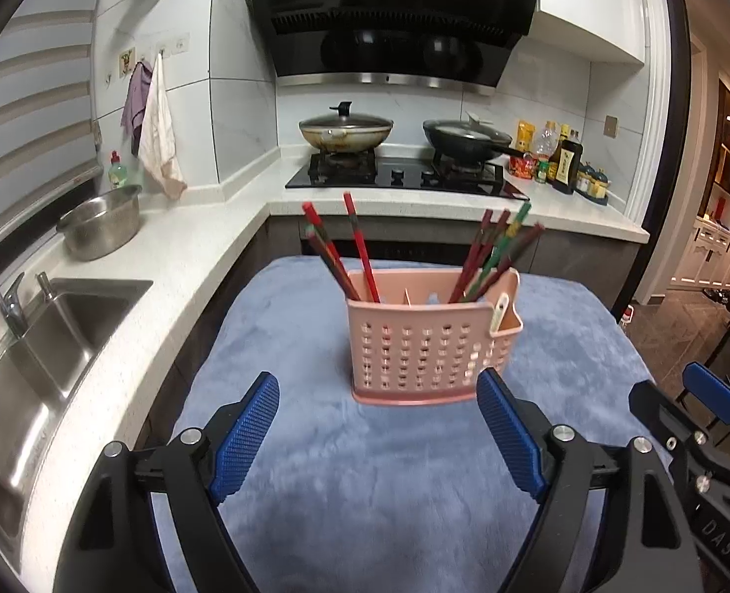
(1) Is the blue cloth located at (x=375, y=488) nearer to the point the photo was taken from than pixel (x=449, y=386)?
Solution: Yes.
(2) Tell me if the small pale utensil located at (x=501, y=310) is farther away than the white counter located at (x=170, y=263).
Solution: No.
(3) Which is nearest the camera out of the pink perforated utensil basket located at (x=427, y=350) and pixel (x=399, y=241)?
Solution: pink perforated utensil basket located at (x=427, y=350)
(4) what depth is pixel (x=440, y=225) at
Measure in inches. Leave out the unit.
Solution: 32
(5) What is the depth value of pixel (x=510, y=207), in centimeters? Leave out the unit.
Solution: 78
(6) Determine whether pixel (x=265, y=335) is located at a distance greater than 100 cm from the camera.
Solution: No.
